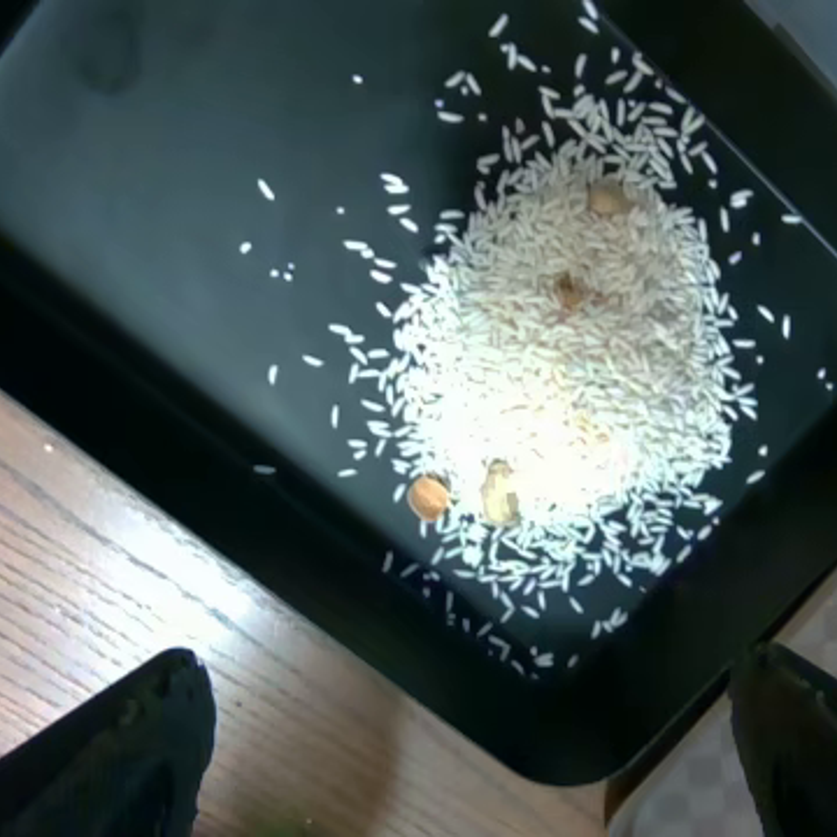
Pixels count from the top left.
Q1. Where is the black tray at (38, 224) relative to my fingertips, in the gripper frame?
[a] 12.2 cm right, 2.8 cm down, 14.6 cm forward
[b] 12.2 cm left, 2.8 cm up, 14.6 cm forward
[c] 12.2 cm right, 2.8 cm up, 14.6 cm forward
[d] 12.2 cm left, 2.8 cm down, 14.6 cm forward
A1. b

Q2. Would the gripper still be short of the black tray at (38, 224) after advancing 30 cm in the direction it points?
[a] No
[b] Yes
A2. a

